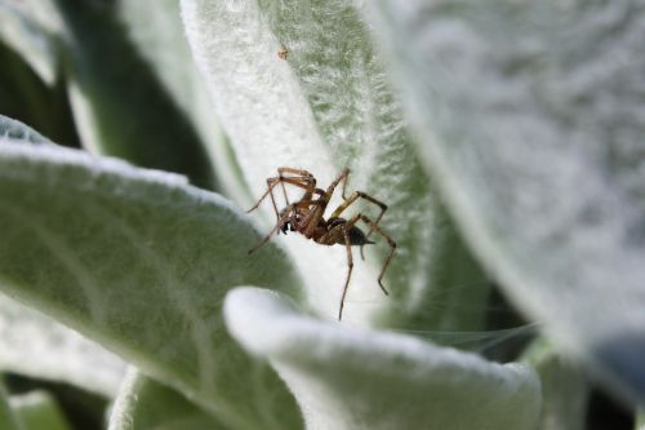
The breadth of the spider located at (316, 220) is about 1.9 cm.
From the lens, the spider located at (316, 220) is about 18.1 cm away.
